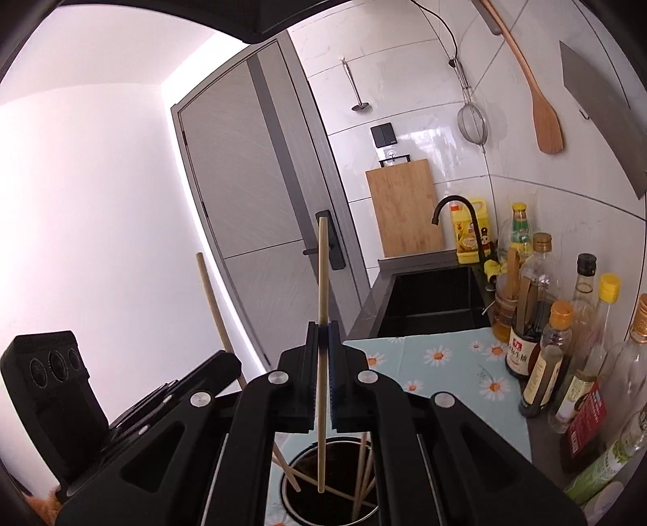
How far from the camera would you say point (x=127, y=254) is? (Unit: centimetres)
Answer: 101.0
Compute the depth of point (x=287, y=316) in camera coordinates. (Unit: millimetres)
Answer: 1435
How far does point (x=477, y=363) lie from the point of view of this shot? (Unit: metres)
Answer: 0.405
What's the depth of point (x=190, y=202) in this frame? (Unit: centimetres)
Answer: 138.8
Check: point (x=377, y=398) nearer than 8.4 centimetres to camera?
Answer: yes
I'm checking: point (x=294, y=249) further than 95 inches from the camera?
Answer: no
